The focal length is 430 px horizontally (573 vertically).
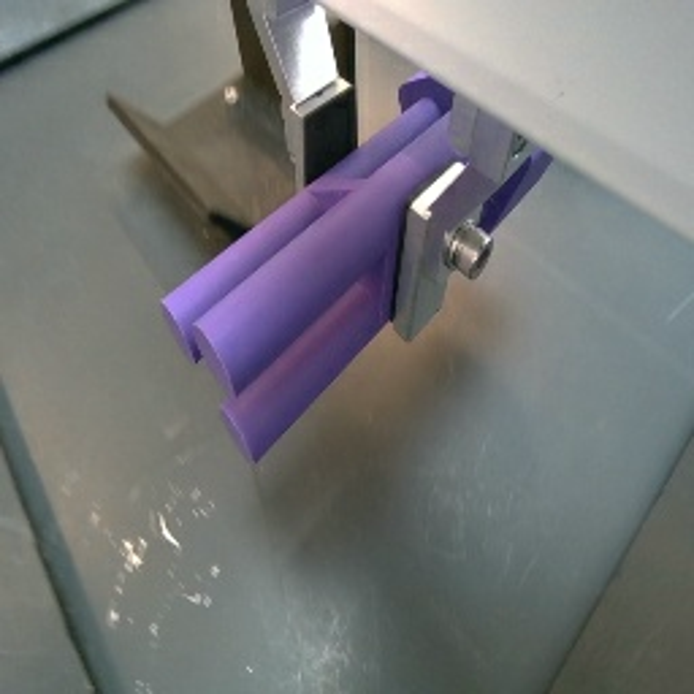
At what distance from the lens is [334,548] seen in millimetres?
172

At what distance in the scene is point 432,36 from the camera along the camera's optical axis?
7.7cm

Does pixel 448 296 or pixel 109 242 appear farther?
pixel 109 242

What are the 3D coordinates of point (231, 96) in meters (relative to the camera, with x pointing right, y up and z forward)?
(-0.076, 0.135, 0.300)

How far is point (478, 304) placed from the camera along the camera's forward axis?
0.727ft

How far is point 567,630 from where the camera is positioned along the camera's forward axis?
0.154 m

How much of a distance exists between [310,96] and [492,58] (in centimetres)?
7.6

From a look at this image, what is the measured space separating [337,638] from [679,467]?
14.5 centimetres

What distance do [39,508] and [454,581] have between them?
18.0 centimetres

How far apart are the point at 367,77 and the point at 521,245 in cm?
16.3

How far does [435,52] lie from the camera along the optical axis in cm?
7.8

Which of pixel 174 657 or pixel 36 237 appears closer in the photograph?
pixel 174 657

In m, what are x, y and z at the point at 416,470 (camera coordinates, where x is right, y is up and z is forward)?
(0.034, -0.039, 0.185)

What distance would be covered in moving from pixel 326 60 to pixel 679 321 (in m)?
0.198

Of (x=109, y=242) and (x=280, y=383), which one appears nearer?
(x=280, y=383)

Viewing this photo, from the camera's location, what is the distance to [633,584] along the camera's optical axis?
0.148 meters

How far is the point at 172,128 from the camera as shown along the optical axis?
0.295 m

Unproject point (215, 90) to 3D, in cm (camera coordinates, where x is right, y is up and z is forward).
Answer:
(-9.6, 15.1, 32.8)

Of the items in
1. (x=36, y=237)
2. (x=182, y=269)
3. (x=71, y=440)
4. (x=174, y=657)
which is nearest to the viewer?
(x=174, y=657)

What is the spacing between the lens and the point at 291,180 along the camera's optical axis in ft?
0.865

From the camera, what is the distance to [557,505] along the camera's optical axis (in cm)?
17.4

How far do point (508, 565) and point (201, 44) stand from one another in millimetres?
372

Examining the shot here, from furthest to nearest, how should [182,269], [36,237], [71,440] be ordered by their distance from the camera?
[36,237] → [182,269] → [71,440]
